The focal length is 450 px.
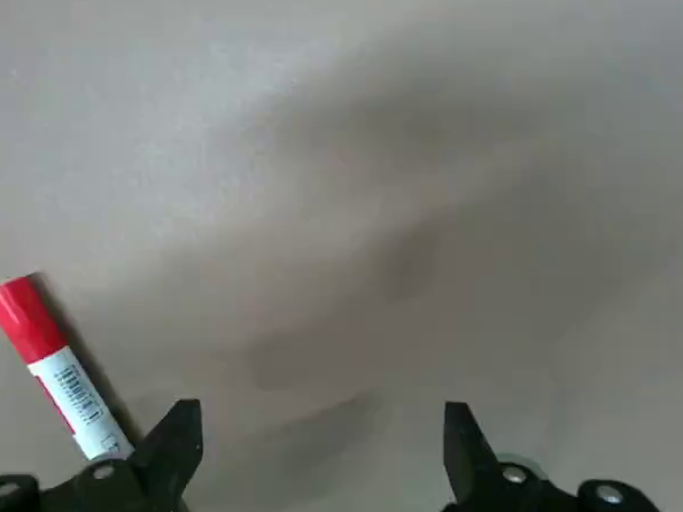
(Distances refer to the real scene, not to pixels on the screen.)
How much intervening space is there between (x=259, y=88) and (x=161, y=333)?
9.9 cm

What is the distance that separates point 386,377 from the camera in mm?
176

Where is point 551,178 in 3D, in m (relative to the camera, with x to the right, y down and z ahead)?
(0.074, -0.027, 0.154)

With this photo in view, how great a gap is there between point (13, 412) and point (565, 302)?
22.8 centimetres

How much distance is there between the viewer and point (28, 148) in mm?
157

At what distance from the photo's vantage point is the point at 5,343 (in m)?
0.178

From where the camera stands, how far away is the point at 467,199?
157 mm

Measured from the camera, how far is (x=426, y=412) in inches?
7.08

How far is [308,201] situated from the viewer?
15.9cm

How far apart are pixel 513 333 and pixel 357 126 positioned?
97mm

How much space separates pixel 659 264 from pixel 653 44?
0.249 feet

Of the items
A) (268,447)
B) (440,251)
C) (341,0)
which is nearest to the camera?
(341,0)

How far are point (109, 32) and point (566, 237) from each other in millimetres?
171

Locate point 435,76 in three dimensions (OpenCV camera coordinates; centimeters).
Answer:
(3.1, -5.9, 14.7)

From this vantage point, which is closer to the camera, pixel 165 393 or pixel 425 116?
pixel 425 116

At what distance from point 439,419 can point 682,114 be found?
141 millimetres

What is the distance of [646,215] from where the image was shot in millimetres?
157

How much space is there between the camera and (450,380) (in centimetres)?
17.6

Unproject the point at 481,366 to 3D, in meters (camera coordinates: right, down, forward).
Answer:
(0.055, 0.044, 0.174)

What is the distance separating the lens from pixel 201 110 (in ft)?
0.497

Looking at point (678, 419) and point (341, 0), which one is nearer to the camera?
point (341, 0)

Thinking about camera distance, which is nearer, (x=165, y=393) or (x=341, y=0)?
(x=341, y=0)

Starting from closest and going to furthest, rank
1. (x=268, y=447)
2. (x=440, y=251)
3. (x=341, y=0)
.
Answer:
(x=341, y=0)
(x=440, y=251)
(x=268, y=447)
